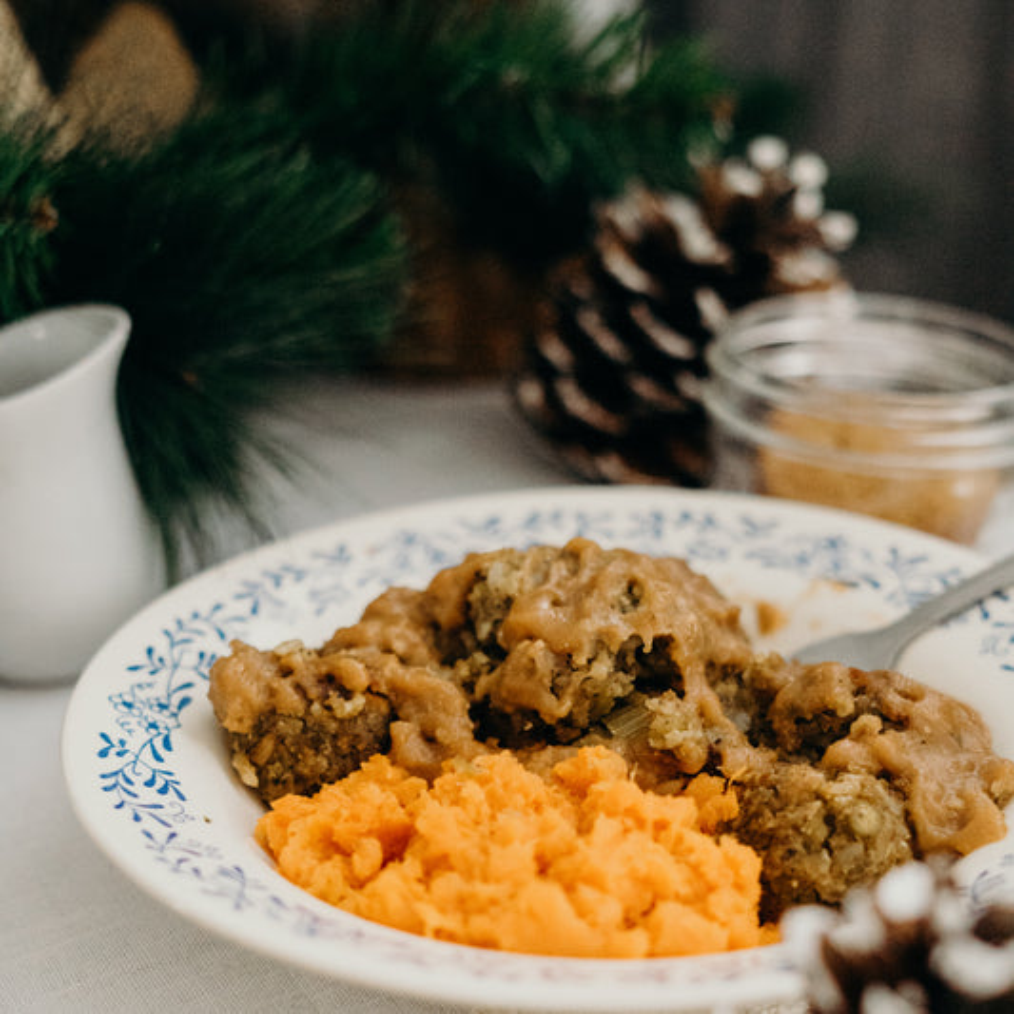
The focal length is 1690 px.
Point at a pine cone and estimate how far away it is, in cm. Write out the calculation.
Position in the image: (670, 312)
Endpoints: (556, 446), (799, 156)
Size in pixels = √((799 - 556)² + (446 - 156)²) = 378 px
Physical size ≈ 10.6 cm
Distance from the camera = focal length · physical size / size in pixels = 1690 · 10.6 / 378 = 47.4 cm
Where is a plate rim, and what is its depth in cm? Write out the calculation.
Position in the image: (404, 516)
Endpoints: (84, 828), (982, 554)
Size in pixels = √((982 - 84)² + (828 - 554)²) = 939 px
Physical size ≈ 20.9 cm
Distance from the camera = focal length · physical size / size in pixels = 1690 · 20.9 / 939 = 37.6 cm
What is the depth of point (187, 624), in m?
0.348
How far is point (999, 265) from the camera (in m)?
0.584
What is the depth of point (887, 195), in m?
0.549
